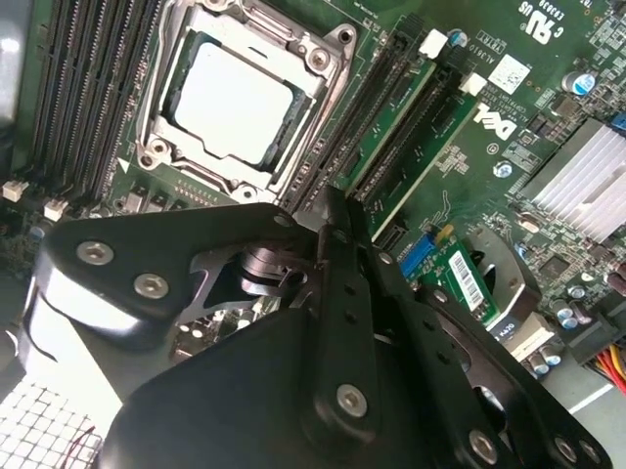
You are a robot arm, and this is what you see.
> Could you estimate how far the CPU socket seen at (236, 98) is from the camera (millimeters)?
165 mm.
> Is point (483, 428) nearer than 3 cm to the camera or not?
No.
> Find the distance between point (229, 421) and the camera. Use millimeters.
60 mm.
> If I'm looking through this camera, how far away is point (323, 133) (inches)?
6.9 in.
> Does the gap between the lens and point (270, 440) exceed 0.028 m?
Yes.
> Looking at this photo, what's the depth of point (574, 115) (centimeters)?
16.6 cm.
